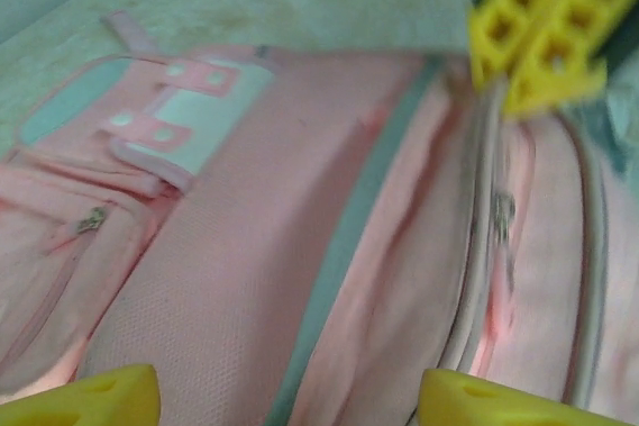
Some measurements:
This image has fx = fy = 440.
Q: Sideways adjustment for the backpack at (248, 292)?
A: left 1.6 centimeters
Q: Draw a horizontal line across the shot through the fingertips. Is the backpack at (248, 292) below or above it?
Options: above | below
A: above
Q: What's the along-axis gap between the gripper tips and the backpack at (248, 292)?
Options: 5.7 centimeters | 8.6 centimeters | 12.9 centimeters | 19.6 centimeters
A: 8.6 centimeters
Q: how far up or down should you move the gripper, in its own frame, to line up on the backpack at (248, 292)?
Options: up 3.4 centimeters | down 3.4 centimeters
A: down 3.4 centimeters
